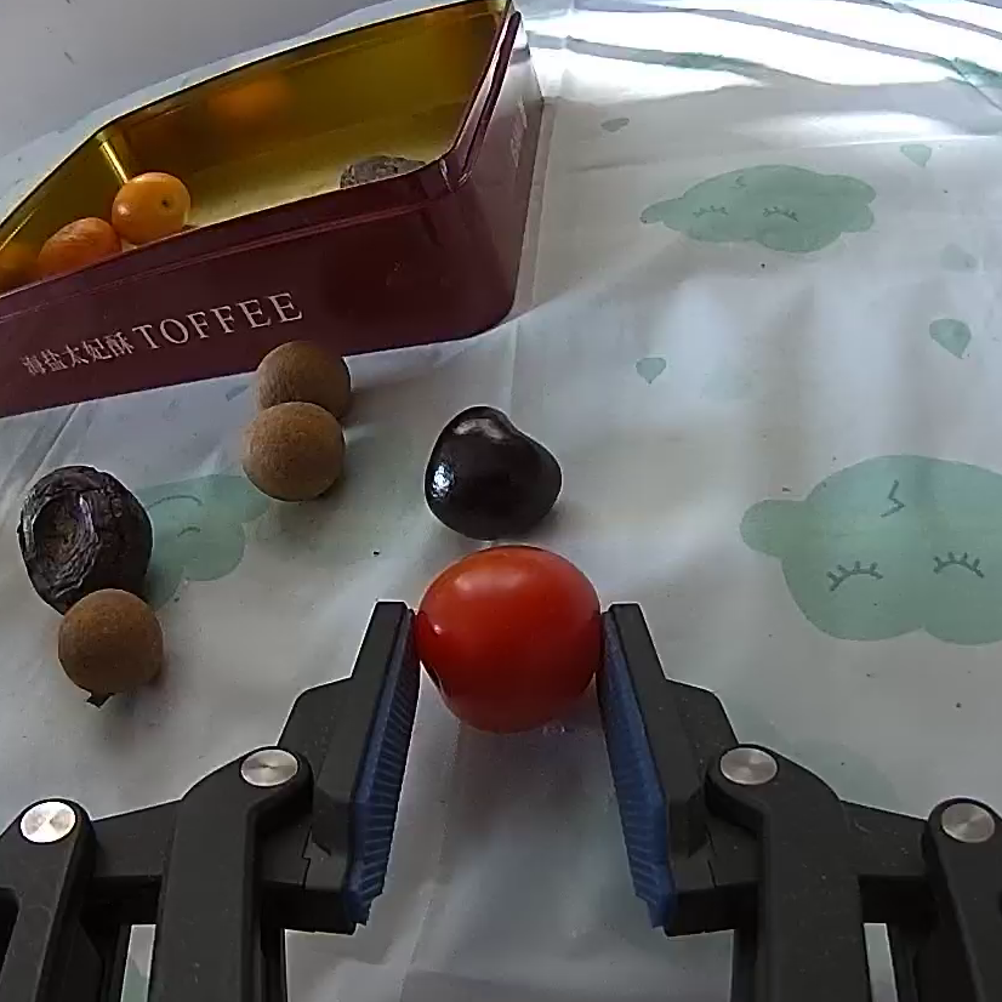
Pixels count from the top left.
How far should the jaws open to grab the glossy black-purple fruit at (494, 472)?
27 millimetres.

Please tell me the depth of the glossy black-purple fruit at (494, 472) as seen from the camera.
145 millimetres.

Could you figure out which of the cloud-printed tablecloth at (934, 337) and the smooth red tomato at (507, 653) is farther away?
The cloud-printed tablecloth.

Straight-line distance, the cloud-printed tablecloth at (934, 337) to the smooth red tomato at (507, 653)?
129 millimetres.

